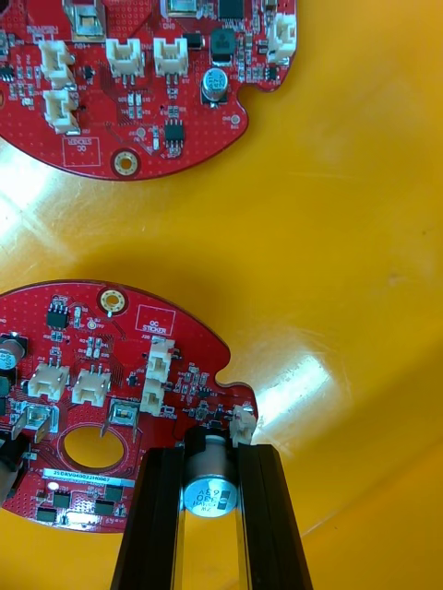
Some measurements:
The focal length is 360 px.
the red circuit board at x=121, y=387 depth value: 0.104 m
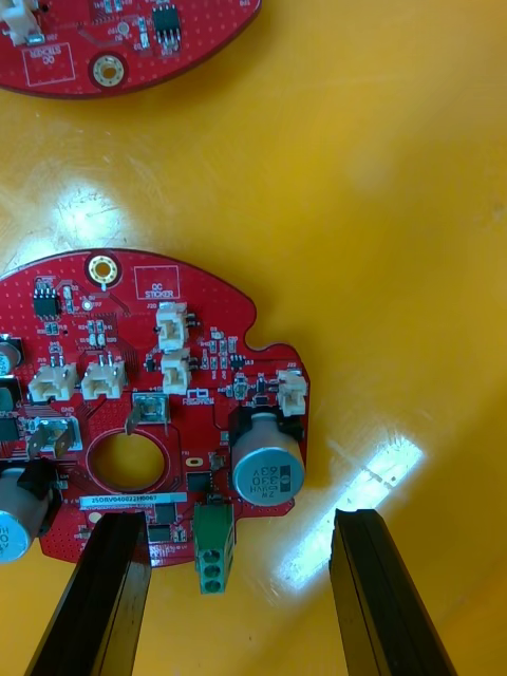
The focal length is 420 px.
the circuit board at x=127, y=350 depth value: 0.095 m
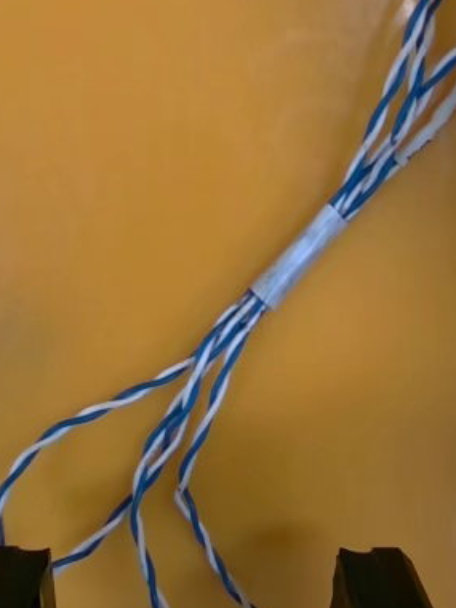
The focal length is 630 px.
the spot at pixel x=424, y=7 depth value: 0.103 m
